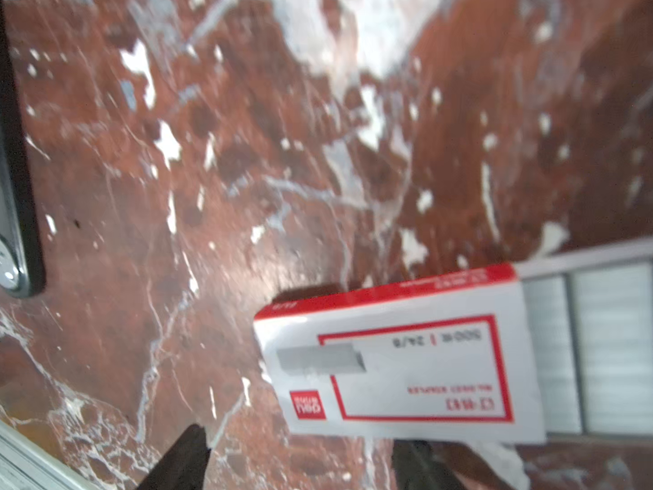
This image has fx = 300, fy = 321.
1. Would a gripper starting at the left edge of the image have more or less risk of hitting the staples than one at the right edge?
Less.
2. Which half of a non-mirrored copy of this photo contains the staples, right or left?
Right.
